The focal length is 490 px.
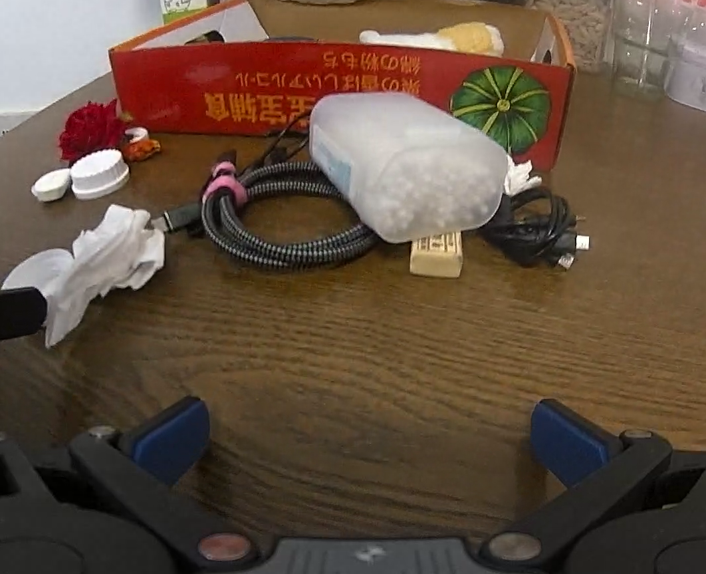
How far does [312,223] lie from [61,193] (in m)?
0.18

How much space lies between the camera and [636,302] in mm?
195

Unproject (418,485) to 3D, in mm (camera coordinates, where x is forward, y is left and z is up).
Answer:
(140, -19, -60)

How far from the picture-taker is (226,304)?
8.03 inches

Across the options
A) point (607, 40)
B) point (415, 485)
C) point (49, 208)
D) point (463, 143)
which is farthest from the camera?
point (607, 40)

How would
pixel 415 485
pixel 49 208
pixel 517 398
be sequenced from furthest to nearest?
pixel 49 208 → pixel 517 398 → pixel 415 485

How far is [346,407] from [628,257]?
160mm

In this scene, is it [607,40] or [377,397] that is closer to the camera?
[377,397]

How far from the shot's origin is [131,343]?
188 mm

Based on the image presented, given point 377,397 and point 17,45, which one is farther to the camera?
point 17,45

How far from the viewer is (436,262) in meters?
0.21

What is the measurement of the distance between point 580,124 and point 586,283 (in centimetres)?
20.4

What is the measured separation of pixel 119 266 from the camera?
197 mm

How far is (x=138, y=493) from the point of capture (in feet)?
0.22

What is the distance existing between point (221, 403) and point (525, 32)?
0.43 metres

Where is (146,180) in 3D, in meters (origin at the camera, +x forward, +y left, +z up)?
(0.295, 0.133, 0.068)

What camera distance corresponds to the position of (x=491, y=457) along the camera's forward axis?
0.15 metres

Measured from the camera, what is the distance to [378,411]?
16.2 cm

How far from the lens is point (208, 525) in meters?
0.06

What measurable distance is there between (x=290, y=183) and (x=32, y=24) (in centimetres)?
99.4

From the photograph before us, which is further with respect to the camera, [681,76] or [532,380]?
[681,76]

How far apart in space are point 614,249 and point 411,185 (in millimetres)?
119

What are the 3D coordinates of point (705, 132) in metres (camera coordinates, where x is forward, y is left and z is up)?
(0.357, -0.326, 0.144)
